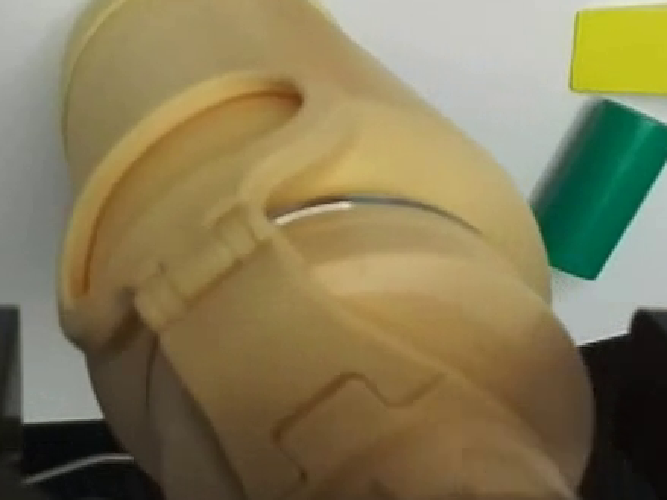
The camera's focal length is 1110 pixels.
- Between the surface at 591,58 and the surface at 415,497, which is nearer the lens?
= surface at 415,497
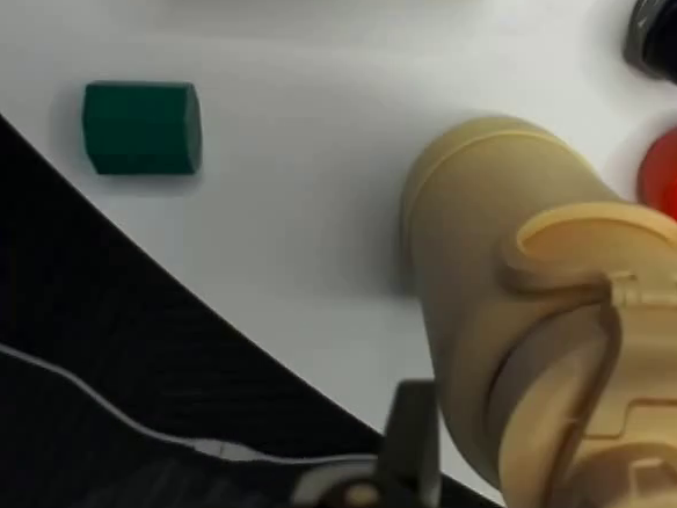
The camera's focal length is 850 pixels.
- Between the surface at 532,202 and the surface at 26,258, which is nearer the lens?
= surface at 532,202
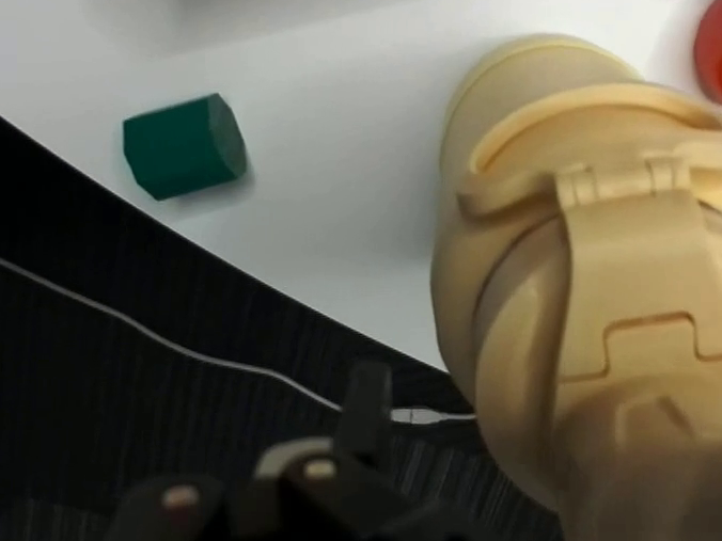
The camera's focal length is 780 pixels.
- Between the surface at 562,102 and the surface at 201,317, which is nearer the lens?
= surface at 562,102
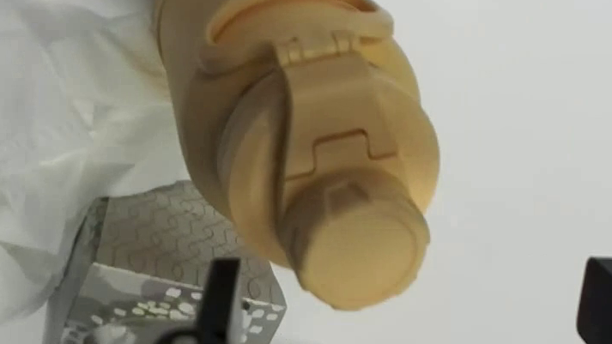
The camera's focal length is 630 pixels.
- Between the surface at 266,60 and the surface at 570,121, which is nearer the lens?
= surface at 266,60
